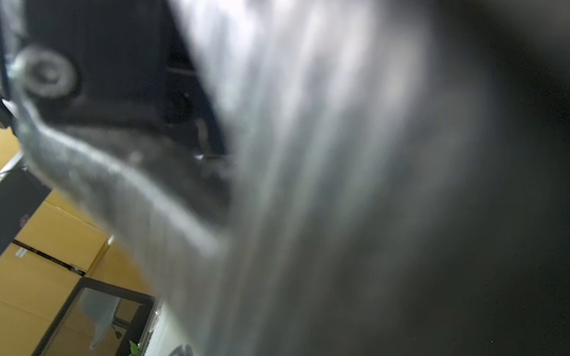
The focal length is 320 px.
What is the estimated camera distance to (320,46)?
0.035 metres

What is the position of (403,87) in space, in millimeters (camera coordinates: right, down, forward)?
(13, -9, 34)

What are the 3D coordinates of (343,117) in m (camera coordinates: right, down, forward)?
(0.007, -0.006, 0.036)

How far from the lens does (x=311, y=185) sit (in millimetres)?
38

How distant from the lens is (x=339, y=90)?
3.5 cm

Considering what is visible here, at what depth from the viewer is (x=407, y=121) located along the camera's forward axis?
0.034 m

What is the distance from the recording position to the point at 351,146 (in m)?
0.036

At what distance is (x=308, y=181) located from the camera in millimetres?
38

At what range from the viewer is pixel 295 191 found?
0.039m

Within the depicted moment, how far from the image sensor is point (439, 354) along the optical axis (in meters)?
0.036

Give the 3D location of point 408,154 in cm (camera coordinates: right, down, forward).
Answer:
(1.4, -0.2, 3.4)

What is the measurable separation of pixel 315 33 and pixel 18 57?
49 millimetres

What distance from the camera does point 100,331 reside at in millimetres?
1458
